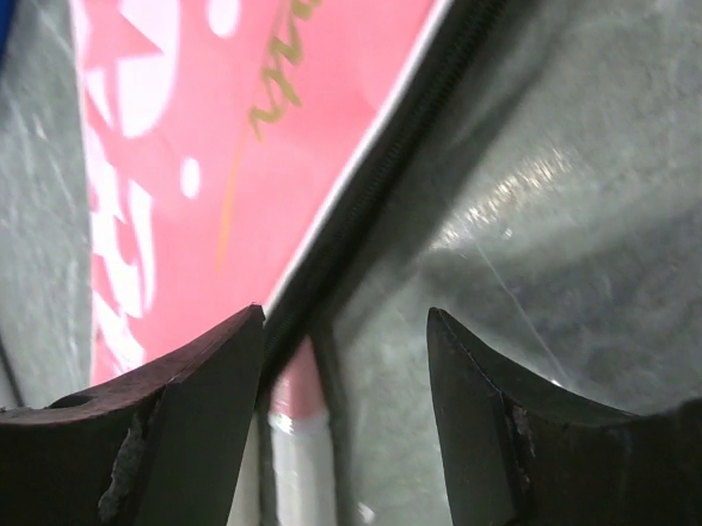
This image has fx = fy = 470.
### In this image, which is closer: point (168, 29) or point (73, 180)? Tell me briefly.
Point (168, 29), by the look of it.

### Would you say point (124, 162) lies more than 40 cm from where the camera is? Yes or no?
No

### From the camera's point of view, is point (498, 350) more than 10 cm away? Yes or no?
Yes

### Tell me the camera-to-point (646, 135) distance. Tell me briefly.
Approximately 11.3 cm.

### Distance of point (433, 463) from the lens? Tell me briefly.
The depth is 17.7 cm.

